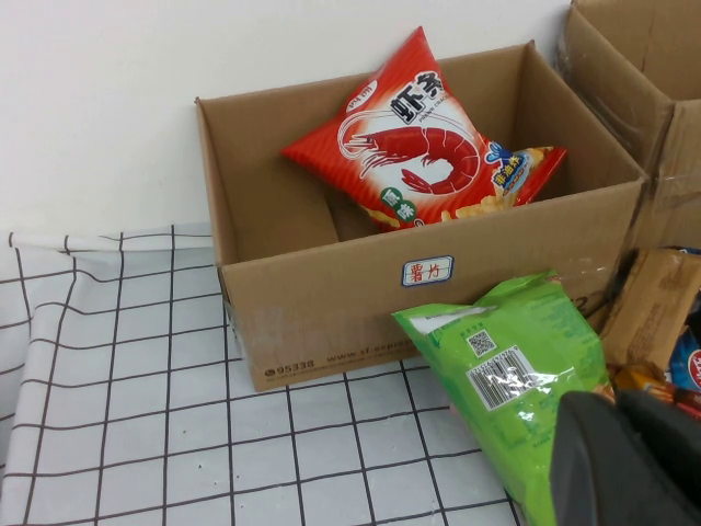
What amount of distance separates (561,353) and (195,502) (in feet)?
0.91

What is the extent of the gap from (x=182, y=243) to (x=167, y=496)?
0.27m

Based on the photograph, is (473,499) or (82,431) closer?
(473,499)

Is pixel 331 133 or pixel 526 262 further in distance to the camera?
pixel 331 133

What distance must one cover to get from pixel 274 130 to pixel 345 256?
0.686ft

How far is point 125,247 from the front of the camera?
2.163 ft

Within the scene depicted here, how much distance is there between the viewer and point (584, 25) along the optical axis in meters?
0.58

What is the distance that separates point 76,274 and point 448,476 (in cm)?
39.0

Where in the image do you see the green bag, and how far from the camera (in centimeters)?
[504,374], 42.5 centimeters

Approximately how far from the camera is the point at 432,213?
55.3 centimetres

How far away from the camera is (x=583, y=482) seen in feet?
0.31

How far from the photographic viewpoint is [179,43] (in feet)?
1.81

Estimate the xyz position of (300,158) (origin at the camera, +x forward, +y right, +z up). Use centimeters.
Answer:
(58.3, -4.0, 10.0)

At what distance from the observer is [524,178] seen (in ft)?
1.80

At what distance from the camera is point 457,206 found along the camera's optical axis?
0.55 metres

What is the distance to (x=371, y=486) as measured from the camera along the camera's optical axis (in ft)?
1.59

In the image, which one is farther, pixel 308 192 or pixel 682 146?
pixel 308 192

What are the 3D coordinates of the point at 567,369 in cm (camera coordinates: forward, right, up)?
(42.4, 14.1, -6.2)
